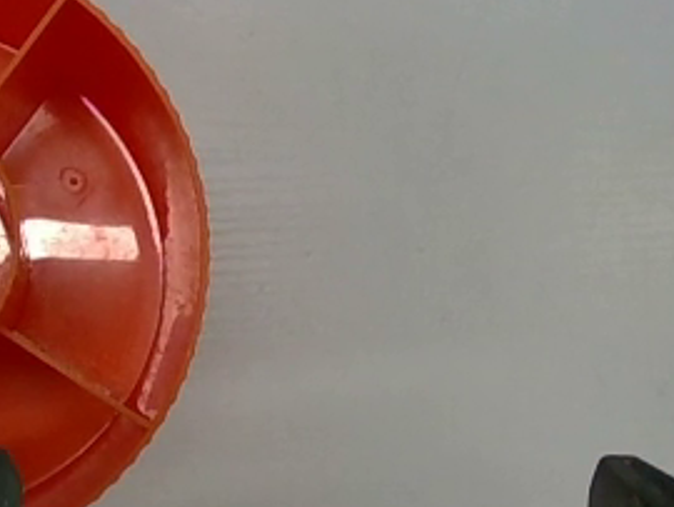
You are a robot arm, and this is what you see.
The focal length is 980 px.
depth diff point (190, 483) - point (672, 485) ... 196mm
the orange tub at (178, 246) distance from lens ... 241mm
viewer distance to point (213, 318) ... 325mm
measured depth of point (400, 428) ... 339mm
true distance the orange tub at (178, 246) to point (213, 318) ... 87mm
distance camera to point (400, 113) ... 352mm
